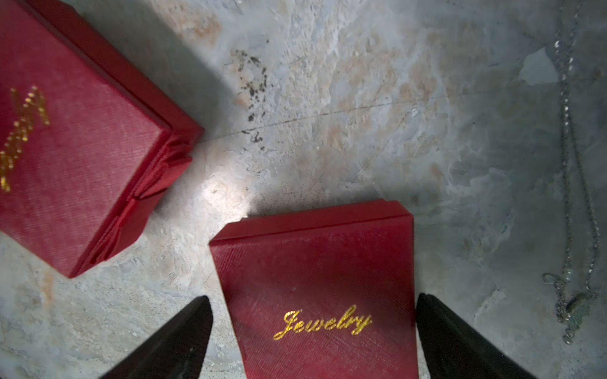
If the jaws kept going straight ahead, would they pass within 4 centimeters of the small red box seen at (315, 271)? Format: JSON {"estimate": true}
